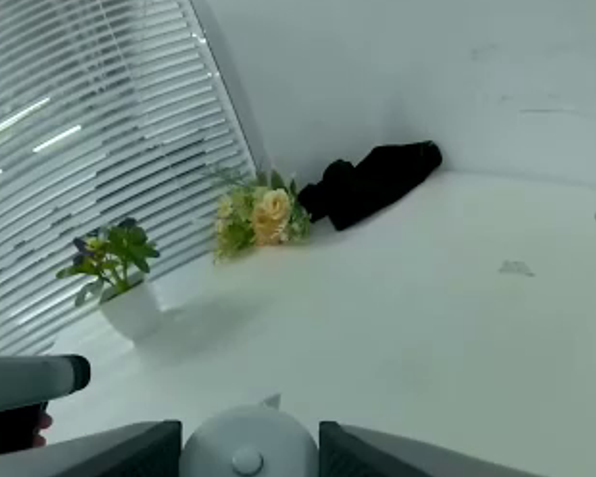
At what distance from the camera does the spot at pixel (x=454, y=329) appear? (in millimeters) 212mm.
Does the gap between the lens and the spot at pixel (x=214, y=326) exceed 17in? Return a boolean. false
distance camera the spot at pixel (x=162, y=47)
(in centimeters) 49.2cm, roughly.
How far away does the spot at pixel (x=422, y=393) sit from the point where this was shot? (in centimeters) It's roughly 17.0cm from the lens.
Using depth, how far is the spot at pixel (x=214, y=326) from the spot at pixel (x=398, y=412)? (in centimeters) 21.7cm
